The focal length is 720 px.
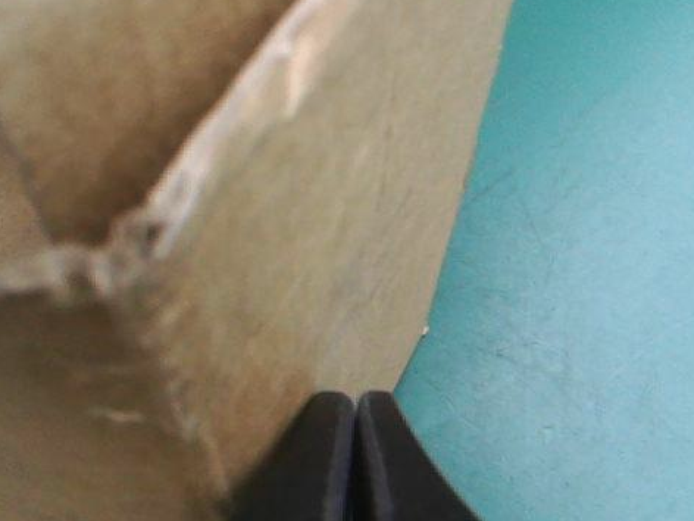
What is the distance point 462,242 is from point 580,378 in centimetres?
5.8

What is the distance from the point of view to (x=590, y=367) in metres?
0.232

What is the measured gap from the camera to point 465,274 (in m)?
0.246

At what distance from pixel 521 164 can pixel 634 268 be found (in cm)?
5.2

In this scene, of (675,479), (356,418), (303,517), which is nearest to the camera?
(303,517)

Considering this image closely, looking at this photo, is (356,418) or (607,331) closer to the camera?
(356,418)

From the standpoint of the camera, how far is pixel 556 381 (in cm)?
23.2

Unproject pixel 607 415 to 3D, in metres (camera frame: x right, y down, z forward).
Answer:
(0.081, 0.048, 0.227)

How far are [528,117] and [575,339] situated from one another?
8.1cm

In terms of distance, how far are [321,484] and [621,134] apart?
0.673 ft

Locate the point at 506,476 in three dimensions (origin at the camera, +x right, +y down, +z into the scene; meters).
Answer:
(0.049, 0.066, 0.226)

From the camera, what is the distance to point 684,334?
232 mm

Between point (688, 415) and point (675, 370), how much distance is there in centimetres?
1.4

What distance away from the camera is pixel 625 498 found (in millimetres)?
220

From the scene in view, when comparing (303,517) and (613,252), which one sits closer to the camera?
(303,517)

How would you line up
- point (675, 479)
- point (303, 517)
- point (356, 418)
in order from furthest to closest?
point (675, 479) > point (356, 418) > point (303, 517)

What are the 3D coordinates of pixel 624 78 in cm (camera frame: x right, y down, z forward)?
(9.9, -6.5, 26.0)

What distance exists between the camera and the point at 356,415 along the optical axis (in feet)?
0.358

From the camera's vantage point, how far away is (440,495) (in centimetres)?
8.7

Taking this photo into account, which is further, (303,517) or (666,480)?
(666,480)

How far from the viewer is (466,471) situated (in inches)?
8.95

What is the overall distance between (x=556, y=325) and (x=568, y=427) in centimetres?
3.2

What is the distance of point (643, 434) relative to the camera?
22.5cm
